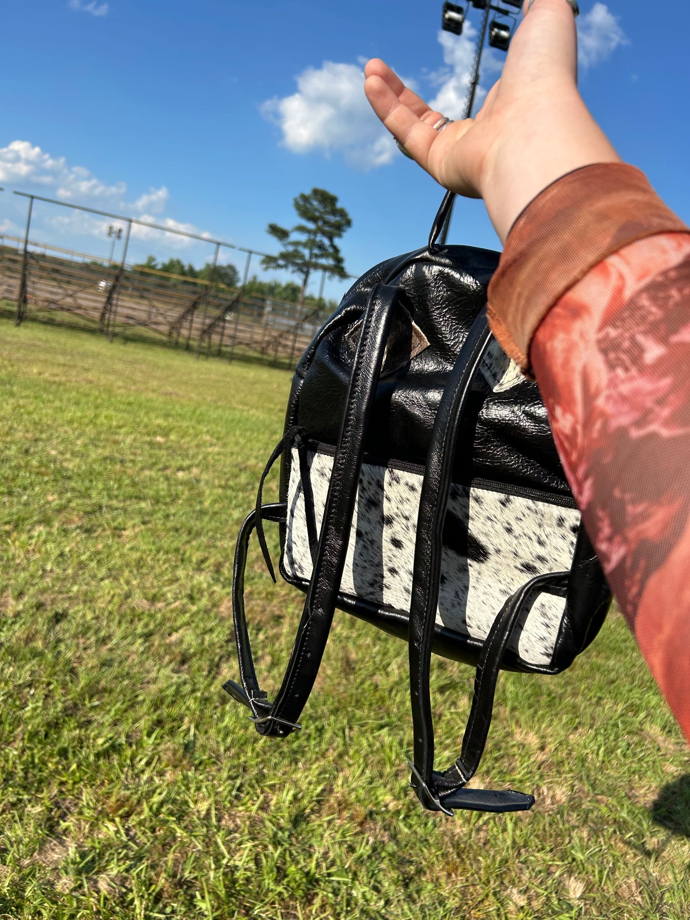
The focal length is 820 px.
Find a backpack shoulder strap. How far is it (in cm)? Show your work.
Location: (428, 605)
Edge pixels: (457, 807), (479, 314)
Size in the image = √((479 - 457)² + (807 - 314)²) = 493 px
True size ≈ 34.0 cm
Distance = focal length · true size / size in the image = 820 · 34.0 / 493 = 56.6 cm
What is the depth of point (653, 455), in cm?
30.0
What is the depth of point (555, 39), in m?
0.401
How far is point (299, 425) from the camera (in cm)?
69.3
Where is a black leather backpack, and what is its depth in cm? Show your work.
Location: (422, 507)
Edge pixels: (445, 199), (450, 810)
Size in the image = √((450 - 445)² + (810 - 199)²) = 611 px
True size ≈ 44.4 cm
Distance = focal length · true size / size in the image = 820 · 44.4 / 611 = 59.6 cm
